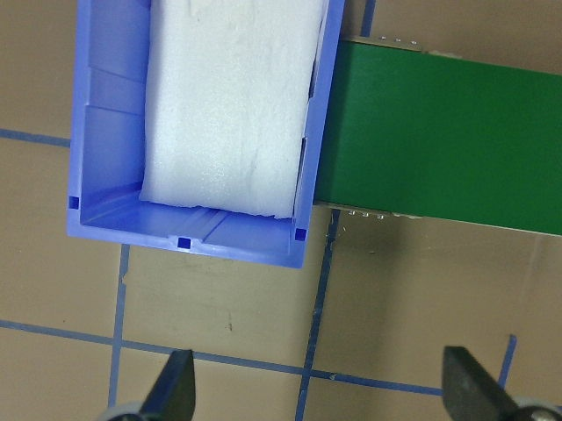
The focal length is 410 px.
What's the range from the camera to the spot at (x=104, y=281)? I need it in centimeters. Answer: 49.5cm
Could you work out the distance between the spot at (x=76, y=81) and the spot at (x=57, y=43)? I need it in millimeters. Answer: 174mm
